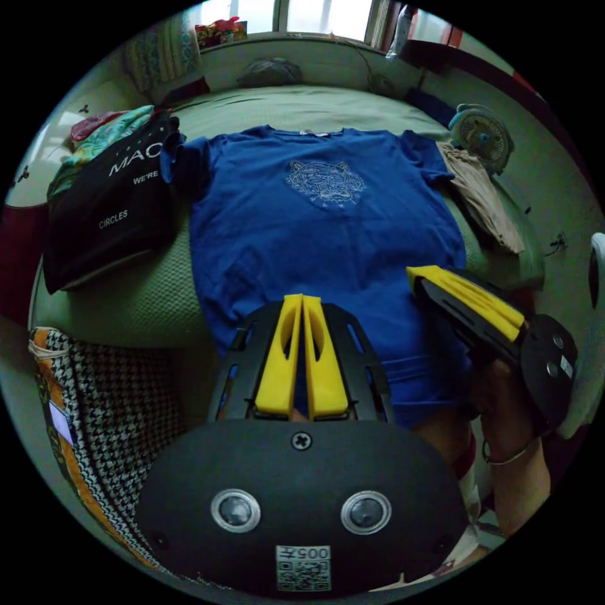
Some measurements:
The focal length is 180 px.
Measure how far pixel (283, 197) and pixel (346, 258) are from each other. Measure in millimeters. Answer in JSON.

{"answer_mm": 159}

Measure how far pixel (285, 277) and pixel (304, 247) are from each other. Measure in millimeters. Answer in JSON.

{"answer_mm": 55}

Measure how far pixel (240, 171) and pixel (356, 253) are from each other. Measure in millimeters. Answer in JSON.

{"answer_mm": 292}

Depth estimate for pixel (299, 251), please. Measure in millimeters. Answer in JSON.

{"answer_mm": 257}

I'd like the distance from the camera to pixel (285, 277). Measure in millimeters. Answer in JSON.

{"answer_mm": 248}

